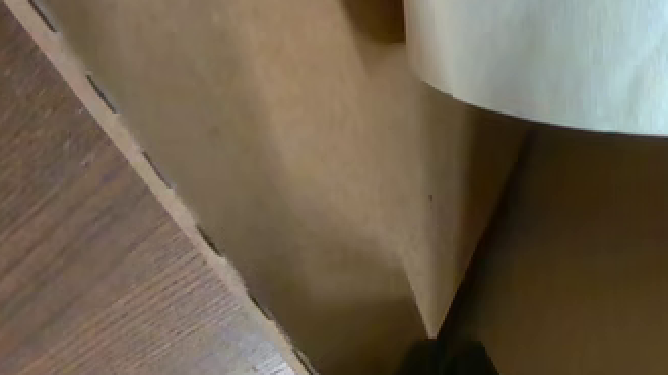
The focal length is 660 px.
Q1. So how far away from us is pixel [439, 347] in this picture? Reply in plain English.
A1. From the look of it, pixel [439, 347] is 9 cm from the camera.

Q2. At what distance from the camera does pixel [616, 232] appear? Reply in plain English.
A2. Relative to the camera, pixel [616, 232] sits at a depth of 10 cm.

Q3. Which is the more distant of pixel [573, 37] and pixel [616, 223]? Reply in plain English.
A3. Of pixel [573, 37] and pixel [616, 223], the more remote from the camera is pixel [616, 223].

Q4. which of pixel [70, 148] and pixel [579, 301] does the camera see from farther away
Reply in plain English.
A4. When pixel [70, 148] and pixel [579, 301] are compared by camera distance, the farther is pixel [70, 148].

Q5. Length of the straight line joining pixel [70, 148] and pixel [616, 223]? Reply in plain English.
A5. Pixel [70, 148] and pixel [616, 223] sit about 16 cm from each other.

Q6. What's the depth of pixel [514, 278] in this frame? Reply in plain English.
A6. Pixel [514, 278] sits 11 cm from the camera.

